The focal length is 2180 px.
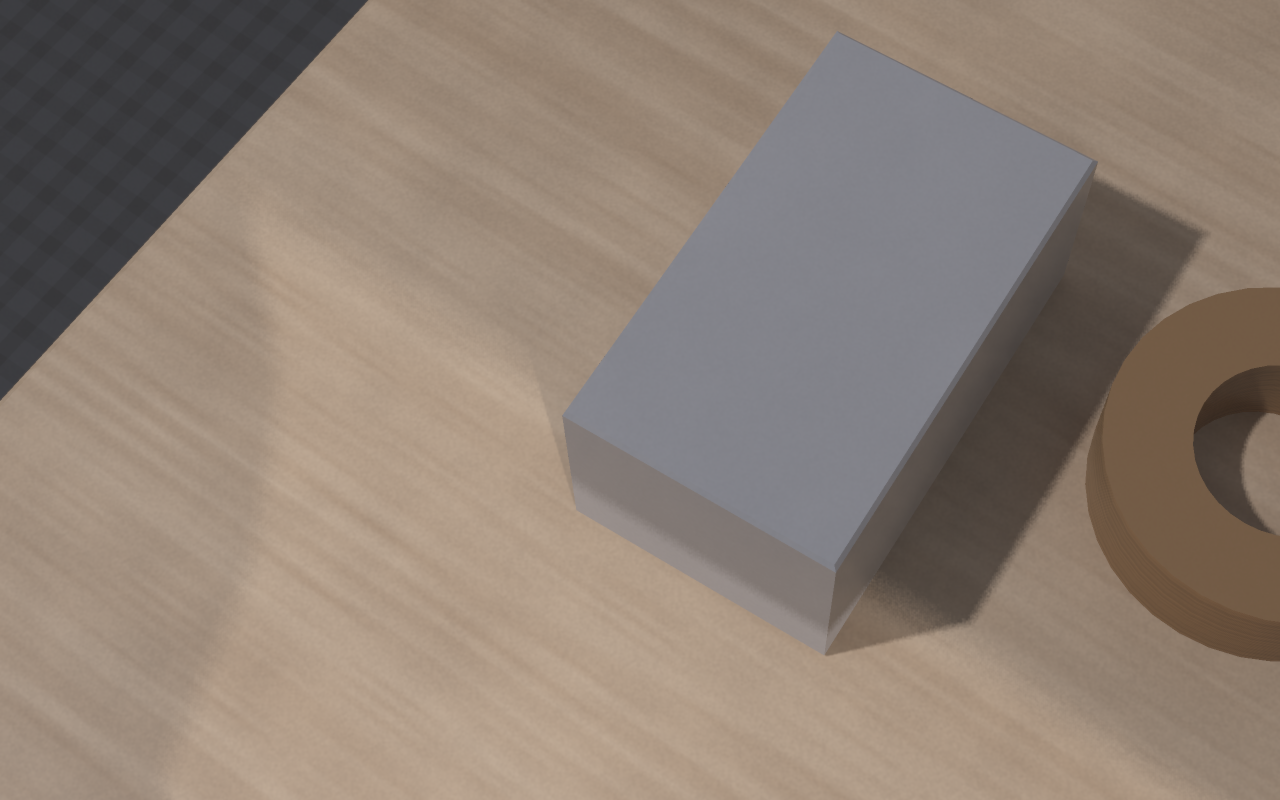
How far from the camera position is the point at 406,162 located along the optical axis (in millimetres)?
422

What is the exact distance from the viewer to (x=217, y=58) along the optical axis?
54.51 inches

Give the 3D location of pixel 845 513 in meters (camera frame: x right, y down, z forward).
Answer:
(0.032, 0.018, 0.343)

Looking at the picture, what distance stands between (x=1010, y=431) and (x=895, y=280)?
0.049 metres

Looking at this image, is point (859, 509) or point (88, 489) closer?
point (859, 509)

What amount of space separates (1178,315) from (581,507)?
0.110 metres

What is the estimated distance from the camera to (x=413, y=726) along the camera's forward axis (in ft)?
1.225

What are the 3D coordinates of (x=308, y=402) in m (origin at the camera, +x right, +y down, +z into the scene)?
(-0.061, 0.000, 0.400)

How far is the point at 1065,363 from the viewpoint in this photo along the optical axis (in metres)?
0.399

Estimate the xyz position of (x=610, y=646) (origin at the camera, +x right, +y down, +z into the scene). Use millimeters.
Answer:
(-5, 43, 378)

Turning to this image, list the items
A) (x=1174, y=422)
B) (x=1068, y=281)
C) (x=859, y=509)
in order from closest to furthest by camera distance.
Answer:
(x=859, y=509)
(x=1174, y=422)
(x=1068, y=281)

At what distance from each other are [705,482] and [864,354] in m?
0.034

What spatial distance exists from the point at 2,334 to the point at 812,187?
1022mm

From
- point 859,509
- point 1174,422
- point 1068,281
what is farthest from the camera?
point 1068,281

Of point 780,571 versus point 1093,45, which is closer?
point 780,571

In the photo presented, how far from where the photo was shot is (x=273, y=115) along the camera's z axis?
42.7 cm

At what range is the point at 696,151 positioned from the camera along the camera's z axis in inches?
16.56

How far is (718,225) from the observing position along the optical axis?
366mm

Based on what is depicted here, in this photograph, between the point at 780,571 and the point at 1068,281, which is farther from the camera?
the point at 1068,281

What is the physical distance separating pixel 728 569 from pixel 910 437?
41 mm

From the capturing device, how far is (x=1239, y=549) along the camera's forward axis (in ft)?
1.188

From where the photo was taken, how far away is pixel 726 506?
34.4 centimetres

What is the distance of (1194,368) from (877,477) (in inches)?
2.69
